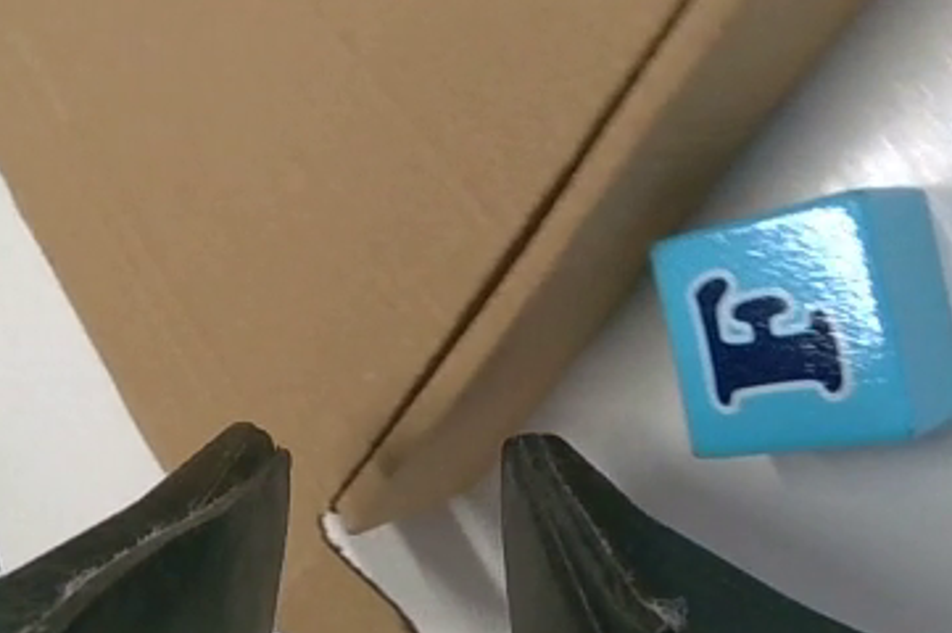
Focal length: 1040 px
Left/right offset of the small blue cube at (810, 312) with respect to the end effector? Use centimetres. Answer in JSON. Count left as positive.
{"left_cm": -4.9}
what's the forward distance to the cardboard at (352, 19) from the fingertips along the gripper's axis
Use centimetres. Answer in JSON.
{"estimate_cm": 4.9}
